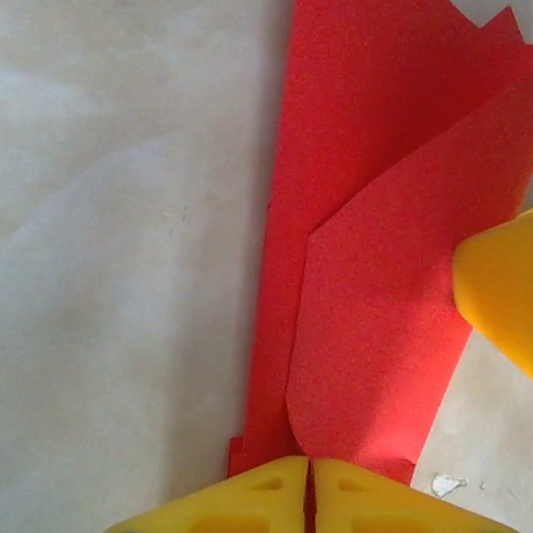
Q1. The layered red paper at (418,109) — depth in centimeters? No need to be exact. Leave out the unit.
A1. 11

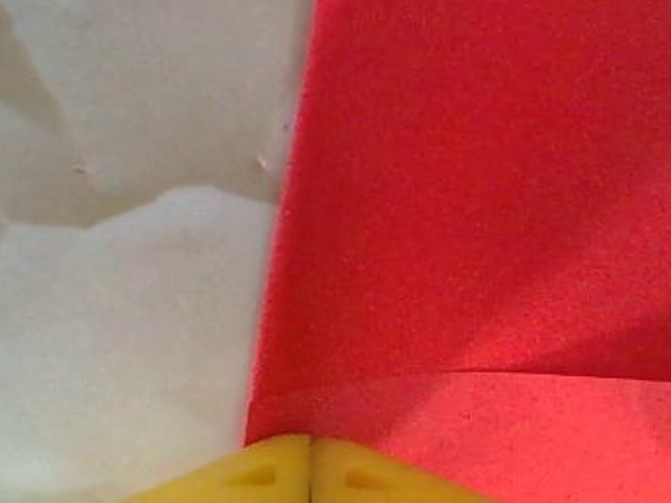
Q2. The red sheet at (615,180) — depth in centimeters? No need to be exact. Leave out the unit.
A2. 10

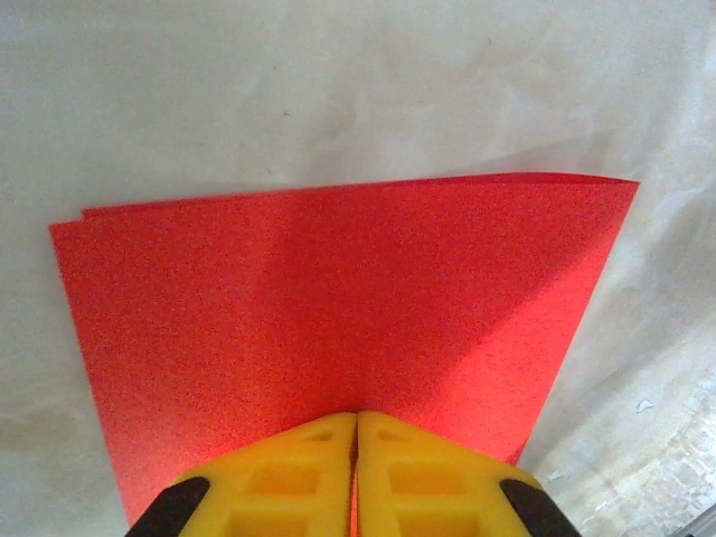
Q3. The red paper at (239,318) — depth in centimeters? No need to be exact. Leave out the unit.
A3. 7

